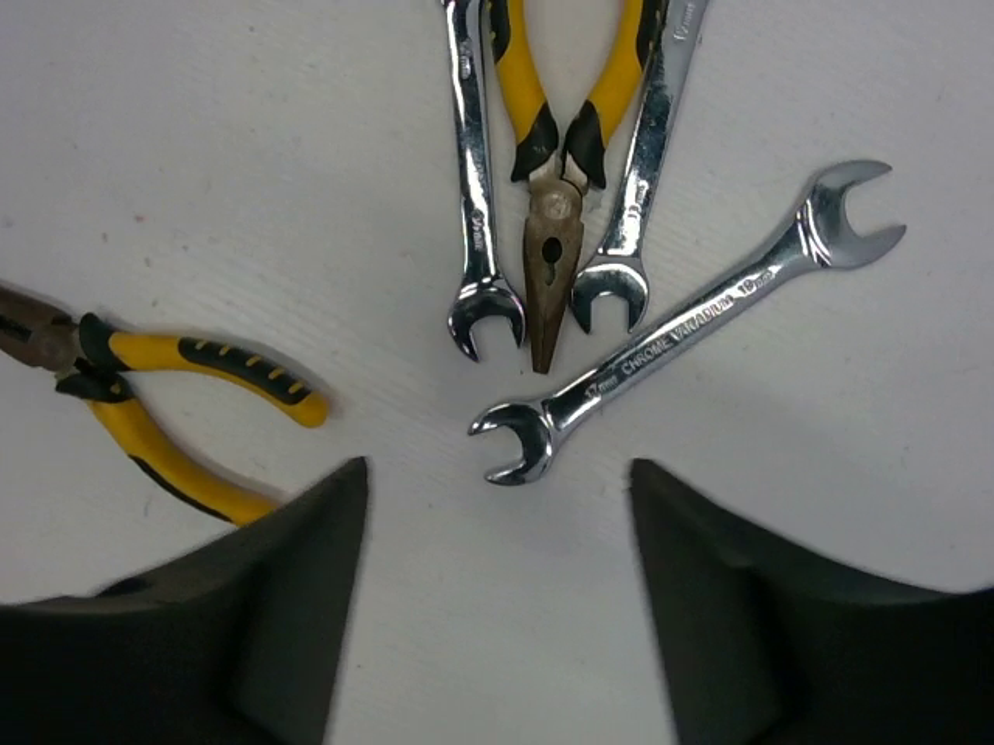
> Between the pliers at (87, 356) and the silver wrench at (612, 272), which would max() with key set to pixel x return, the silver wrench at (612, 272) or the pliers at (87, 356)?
The silver wrench.
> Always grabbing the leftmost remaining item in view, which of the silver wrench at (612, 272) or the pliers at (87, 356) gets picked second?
The silver wrench.
